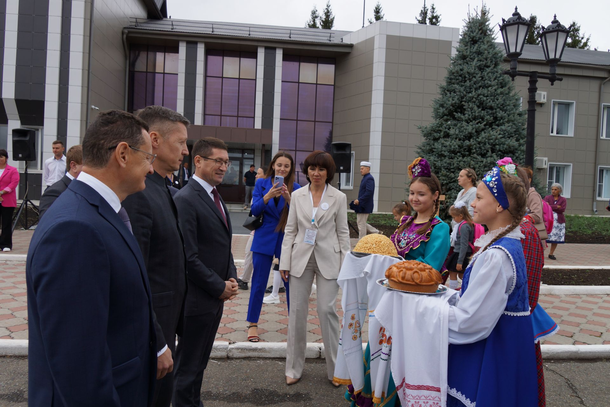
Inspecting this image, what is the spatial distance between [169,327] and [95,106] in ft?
64.6

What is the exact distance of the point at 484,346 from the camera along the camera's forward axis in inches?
92.3

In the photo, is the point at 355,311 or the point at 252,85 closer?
the point at 355,311

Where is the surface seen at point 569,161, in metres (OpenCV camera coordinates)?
(14.74, -2.33, 23.84)

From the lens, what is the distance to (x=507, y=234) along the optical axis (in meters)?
2.46

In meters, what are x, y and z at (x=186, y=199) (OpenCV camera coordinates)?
(-0.84, -0.03, 3.04)

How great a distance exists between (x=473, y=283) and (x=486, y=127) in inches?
471

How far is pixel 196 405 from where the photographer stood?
3.04 metres

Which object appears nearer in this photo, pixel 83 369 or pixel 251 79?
pixel 83 369

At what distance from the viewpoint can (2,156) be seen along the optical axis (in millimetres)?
9695

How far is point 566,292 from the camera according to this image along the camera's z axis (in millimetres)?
7422

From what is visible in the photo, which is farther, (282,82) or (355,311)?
(282,82)

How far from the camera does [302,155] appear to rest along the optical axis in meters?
24.3

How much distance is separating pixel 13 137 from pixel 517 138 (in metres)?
15.1

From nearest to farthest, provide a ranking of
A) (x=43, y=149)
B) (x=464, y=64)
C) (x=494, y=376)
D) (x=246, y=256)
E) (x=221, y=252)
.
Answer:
(x=494, y=376) < (x=221, y=252) < (x=246, y=256) < (x=464, y=64) < (x=43, y=149)

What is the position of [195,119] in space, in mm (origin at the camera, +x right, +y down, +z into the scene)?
(-5850, -4478, 22781)

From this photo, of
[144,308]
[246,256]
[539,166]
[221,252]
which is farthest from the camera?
[539,166]

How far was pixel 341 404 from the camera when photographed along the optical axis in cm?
364

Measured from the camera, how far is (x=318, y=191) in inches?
173

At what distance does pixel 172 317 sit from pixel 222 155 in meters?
1.28

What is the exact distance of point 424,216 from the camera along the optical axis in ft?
11.5

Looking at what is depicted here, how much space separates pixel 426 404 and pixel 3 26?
73.4 feet

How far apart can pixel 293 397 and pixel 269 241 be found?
6.09 ft
